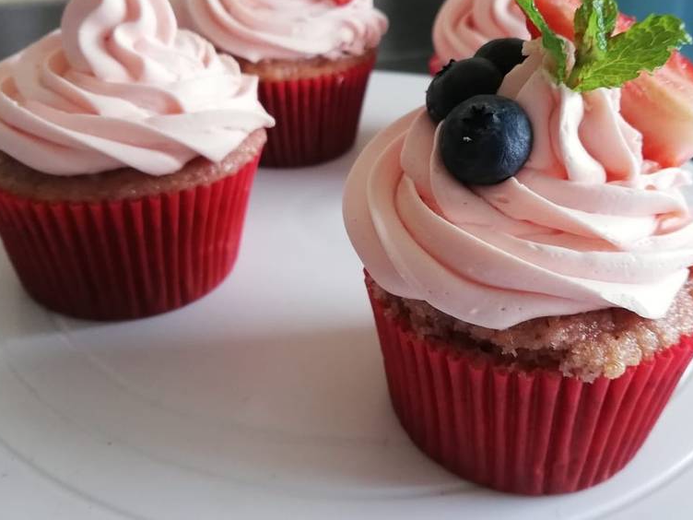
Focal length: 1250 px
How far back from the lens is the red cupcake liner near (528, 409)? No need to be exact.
23 centimeters

